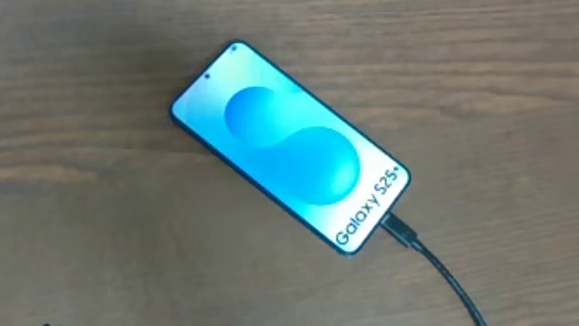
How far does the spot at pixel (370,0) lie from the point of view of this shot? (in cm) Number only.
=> 43
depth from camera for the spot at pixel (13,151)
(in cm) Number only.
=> 37
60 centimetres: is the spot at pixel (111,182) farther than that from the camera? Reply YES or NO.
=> NO.
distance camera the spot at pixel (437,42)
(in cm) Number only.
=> 43
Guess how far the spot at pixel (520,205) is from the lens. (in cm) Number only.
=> 39
